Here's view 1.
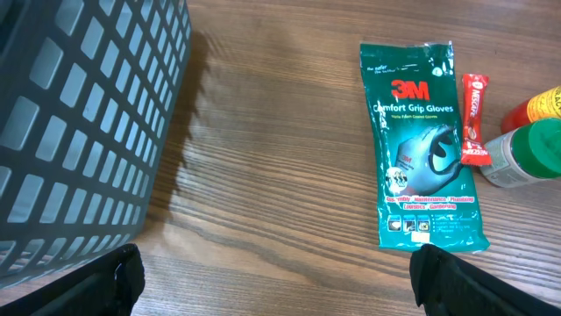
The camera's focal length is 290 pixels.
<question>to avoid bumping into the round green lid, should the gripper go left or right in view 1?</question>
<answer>Left</answer>
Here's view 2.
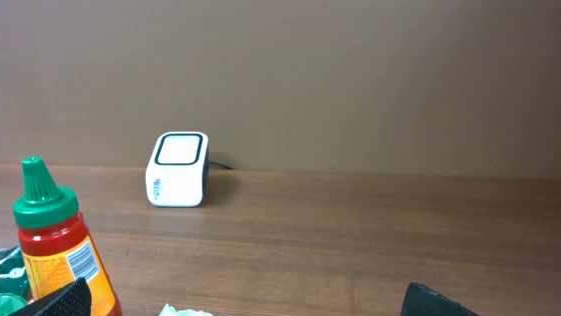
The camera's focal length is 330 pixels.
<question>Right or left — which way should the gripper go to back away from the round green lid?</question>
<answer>Right</answer>
